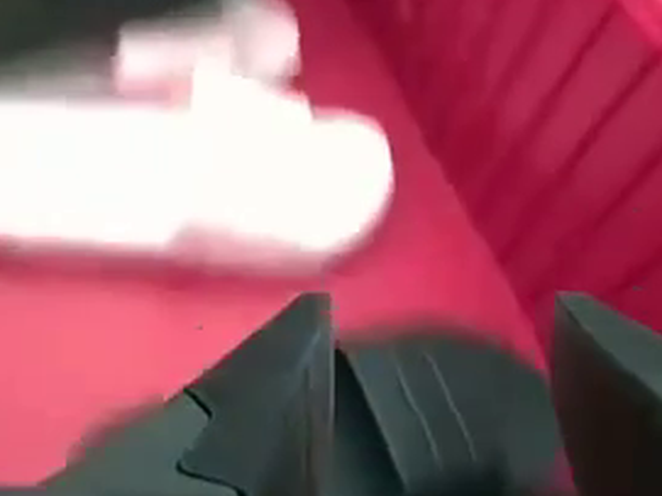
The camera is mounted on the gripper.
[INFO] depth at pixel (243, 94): 43.9 cm
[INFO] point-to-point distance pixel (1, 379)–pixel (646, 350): 35.9 cm
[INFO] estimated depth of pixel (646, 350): 8.4 cm
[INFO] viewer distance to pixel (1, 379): 38.5 cm
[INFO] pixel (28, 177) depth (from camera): 40.9 cm
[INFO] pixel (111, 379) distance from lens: 39.7 cm
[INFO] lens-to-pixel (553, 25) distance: 38.2 cm
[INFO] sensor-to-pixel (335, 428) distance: 37.5 cm
